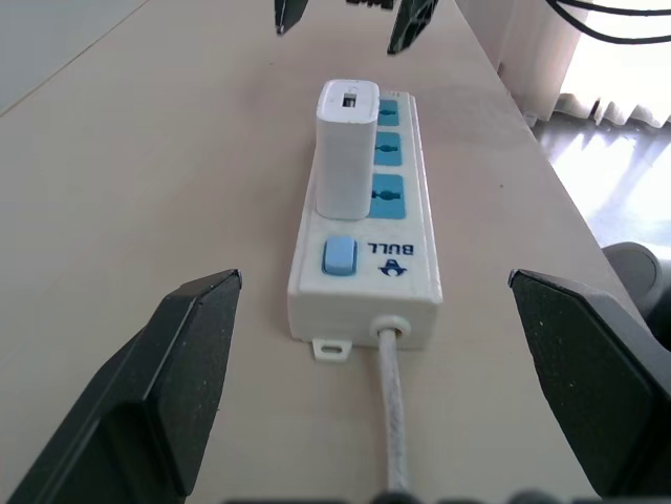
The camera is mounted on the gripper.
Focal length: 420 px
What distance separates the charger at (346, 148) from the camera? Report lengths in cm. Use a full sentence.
Measured from the camera, the charger at (346, 148) is 15.5 centimetres away.
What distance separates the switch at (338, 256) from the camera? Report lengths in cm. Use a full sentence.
Measured from the camera, the switch at (338, 256) is 15.9 centimetres away.
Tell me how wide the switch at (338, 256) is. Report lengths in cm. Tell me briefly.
The switch at (338, 256) measures 1.2 centimetres across.
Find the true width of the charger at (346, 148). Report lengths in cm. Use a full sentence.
Side to side, the width of the charger at (346, 148) is about 2.2 centimetres.
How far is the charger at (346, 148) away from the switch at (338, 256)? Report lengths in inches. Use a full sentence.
The actual distance between the charger at (346, 148) and the switch at (338, 256) is close to 1.6 inches.
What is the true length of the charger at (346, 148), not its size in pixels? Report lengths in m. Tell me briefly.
Along its longest axis, the charger at (346, 148) measures 0.056 metres.
